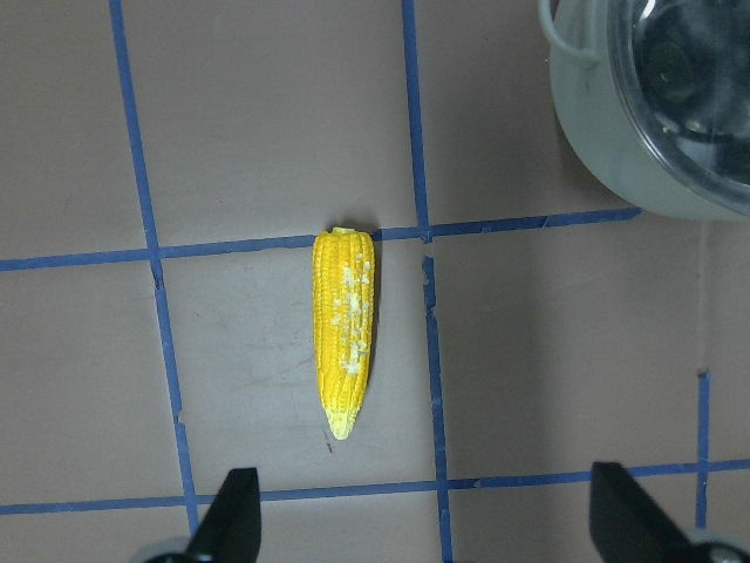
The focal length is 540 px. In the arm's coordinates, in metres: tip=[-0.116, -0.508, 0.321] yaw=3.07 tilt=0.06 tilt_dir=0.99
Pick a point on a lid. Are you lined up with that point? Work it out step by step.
Lid: at (681, 52)
Spot straight below the gripper: (403, 289)
Error right in the picture ~ 0.203 m
Error up in the picture ~ 0.186 m
Picture right, in the arm's axes = (cos(yaw), sin(yaw)) = (cos(3.07), sin(3.07)) = (-0.997, 0.072)
Picture up, in the arm's axes = (-sin(yaw), cos(yaw)) = (-0.072, -0.997)
Move = error right * picture right + error up * picture up = 0.203 * (-0.997, 0.072) + 0.186 * (-0.072, -0.997) = (-0.216, -0.171) m
Target = tip + move = (-0.116, -0.508) + (-0.216, -0.171) = (-0.332, -0.679) m
Length of the move = sqrt((-0.216)**2 + (-0.171)**2) = 0.275 m
Lined up (within 0.02 m)? 0.275 >= 0.02, so no
